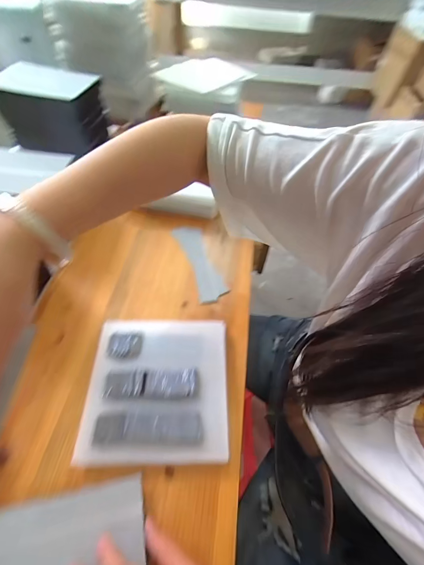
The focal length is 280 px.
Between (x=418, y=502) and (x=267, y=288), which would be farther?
(x=267, y=288)

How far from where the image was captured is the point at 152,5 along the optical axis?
6.088 ft

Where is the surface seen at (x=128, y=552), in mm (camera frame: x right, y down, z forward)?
(-71, 231, 237)

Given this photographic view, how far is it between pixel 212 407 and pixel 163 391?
2.37 inches

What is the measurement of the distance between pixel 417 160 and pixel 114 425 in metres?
0.363

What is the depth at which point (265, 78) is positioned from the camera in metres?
1.782

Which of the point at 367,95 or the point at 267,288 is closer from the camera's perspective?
the point at 267,288

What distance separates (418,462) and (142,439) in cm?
24.7

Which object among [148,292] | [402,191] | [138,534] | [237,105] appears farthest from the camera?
[237,105]

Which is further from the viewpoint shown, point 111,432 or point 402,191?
point 111,432

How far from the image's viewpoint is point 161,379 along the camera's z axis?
330mm

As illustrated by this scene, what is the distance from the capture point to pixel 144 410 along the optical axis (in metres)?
0.308

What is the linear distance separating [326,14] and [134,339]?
7.770ft

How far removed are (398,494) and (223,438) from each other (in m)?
0.157

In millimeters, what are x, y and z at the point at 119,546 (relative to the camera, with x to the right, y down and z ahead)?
(-80, 227, 238)

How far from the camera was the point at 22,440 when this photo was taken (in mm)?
298

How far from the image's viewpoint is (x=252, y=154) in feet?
0.871

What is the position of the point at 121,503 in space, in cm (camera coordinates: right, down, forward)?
(-8.6, 20.9, 26.2)

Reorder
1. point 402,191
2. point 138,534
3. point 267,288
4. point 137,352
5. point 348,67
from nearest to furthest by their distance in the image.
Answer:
point 402,191 → point 138,534 → point 137,352 → point 267,288 → point 348,67

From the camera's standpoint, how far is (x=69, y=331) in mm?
374

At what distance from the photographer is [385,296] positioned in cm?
22.9

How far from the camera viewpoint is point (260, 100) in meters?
1.947

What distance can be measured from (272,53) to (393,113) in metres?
1.010
